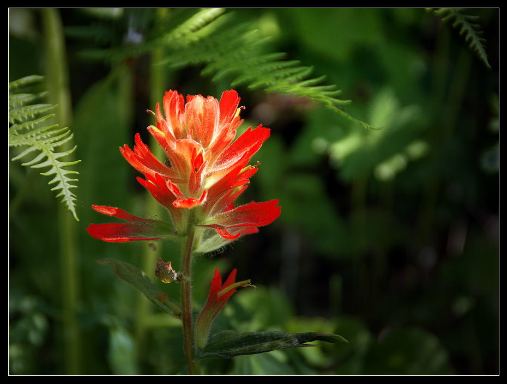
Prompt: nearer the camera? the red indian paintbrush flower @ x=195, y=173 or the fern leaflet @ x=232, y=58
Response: red indian paintbrush flower

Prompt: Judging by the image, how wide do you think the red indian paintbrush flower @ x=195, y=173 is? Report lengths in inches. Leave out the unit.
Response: 1.9

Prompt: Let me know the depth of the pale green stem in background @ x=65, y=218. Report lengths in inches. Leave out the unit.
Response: 12.7

